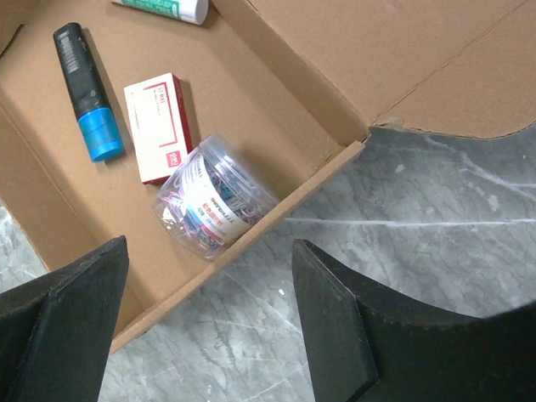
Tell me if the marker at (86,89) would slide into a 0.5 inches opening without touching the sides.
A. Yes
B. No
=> B.
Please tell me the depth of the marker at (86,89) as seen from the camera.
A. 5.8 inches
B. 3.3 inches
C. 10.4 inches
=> C.
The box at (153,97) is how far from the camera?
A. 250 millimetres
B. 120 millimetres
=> A.
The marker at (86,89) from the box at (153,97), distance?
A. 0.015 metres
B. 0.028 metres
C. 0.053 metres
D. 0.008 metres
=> C.
